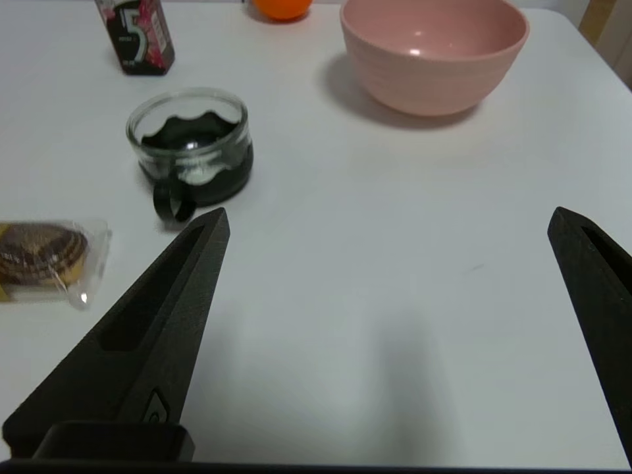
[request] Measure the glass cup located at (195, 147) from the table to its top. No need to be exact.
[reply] 52 millimeters
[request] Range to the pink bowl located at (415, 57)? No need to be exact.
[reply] 295 millimeters
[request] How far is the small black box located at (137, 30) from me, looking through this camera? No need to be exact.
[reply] 371 millimeters
